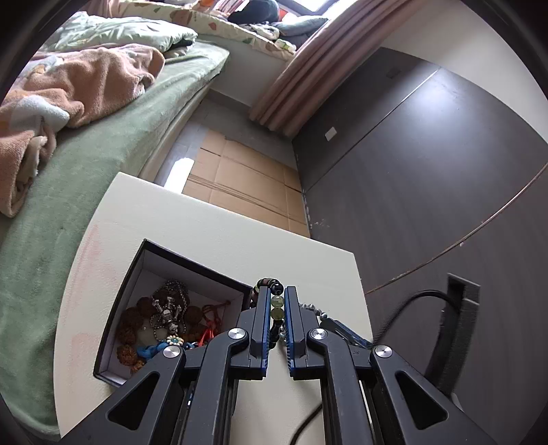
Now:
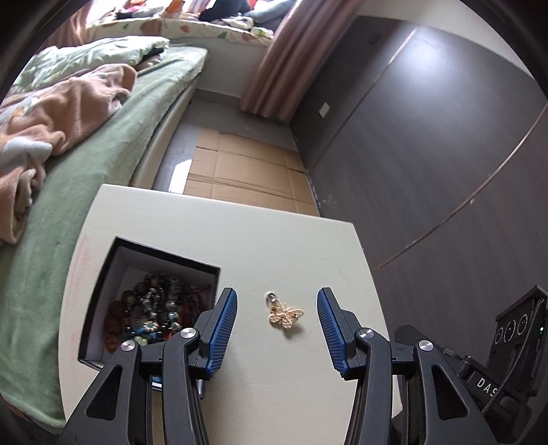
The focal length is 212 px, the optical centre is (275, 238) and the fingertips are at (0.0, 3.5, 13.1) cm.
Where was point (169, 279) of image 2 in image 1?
[186, 289]
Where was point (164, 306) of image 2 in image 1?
[183, 318]
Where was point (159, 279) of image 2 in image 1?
[180, 288]
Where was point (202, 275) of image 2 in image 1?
[223, 289]
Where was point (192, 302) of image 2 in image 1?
[211, 315]
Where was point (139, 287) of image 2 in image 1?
[157, 295]
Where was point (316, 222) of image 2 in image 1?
[319, 246]
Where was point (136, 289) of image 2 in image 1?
[155, 296]
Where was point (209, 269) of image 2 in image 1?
[234, 285]
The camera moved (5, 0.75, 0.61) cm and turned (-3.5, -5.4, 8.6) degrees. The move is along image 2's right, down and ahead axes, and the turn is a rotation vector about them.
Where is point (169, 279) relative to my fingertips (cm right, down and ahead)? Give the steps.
In image 1: (186, 289)
Lens distortion: too large to triangulate
Depth by eye ≈ 18.4 cm
Right of the camera ≈ -10.4 cm
Down from the camera ≈ 4.0 cm
Offset = (right, down, depth) − fingertips = (-10.4, 4.0, 18.4) − (0.0, 3.5, 13.1) = (-10.4, 0.5, 5.3) cm
Would the fingertips close on that exact spot? no
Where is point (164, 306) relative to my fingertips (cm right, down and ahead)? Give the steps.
In image 1: (183, 318)
Lens distortion: too large to triangulate
Depth by eye ≈ 17.3 cm
Right of the camera ≈ -10.6 cm
Down from the camera ≈ 6.5 cm
Offset = (right, down, depth) − fingertips = (-10.6, 6.5, 17.3) − (0.0, 3.5, 13.1) = (-10.6, 3.0, 4.2) cm
Would the fingertips close on that exact spot? no
